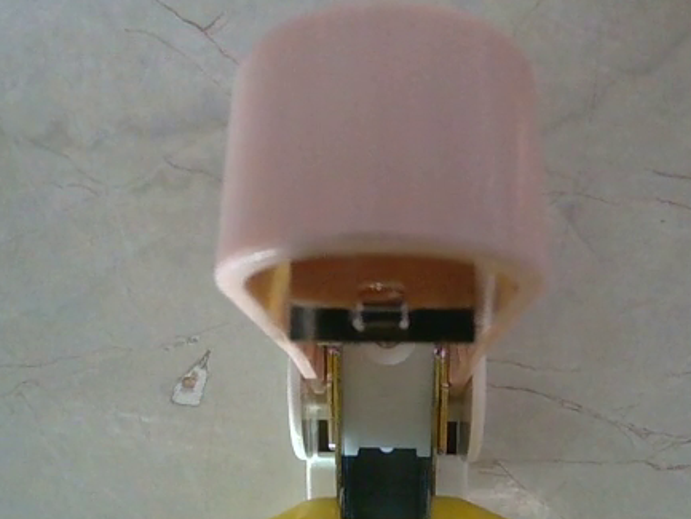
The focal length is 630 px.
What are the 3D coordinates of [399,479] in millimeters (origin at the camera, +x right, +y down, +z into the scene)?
(8, 32, 90)

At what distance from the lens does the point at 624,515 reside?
0.110 m

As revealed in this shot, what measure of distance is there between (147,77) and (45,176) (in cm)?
2.5

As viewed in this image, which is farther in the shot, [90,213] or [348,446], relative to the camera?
[90,213]

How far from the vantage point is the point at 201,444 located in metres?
0.114

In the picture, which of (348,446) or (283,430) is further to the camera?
(283,430)

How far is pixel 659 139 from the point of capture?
0.100 metres

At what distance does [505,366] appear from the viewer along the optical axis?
0.107m

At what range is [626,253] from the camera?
103mm

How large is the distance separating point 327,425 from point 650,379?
5.8 cm

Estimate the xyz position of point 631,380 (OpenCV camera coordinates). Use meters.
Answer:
(0.050, 0.021, 0.106)

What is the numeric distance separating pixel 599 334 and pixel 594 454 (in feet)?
0.073

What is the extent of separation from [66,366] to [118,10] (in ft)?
0.202

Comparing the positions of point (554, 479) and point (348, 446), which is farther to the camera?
point (554, 479)

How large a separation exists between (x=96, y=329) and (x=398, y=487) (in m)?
0.060

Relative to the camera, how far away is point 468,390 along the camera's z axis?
8.3cm

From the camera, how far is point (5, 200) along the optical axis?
0.110m

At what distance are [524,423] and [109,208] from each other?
0.081 meters

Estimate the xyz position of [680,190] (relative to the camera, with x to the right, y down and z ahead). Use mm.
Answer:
(55, -11, 101)

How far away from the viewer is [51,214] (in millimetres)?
110

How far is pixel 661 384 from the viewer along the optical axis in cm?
10.6
